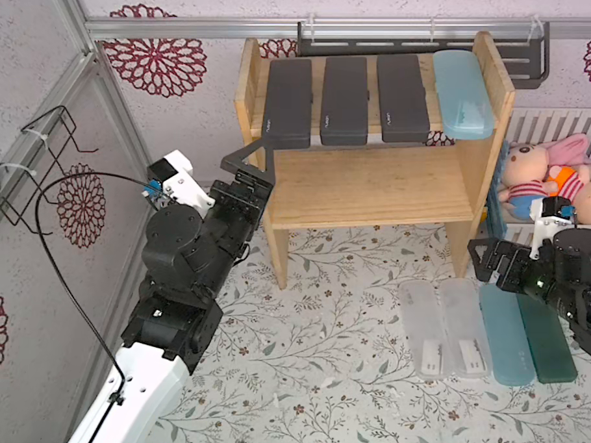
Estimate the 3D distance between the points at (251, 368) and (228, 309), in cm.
14.4
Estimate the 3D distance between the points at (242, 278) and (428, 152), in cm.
48.5
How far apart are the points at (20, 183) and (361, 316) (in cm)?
63.8
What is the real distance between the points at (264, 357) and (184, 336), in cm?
46.4
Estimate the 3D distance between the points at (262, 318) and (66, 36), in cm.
66.4
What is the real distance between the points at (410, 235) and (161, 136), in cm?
64.0
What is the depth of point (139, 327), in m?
0.507
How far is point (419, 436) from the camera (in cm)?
84.9
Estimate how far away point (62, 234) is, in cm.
91.9
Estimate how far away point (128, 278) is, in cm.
111.1
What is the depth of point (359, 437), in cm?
84.7
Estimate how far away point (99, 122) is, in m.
1.055
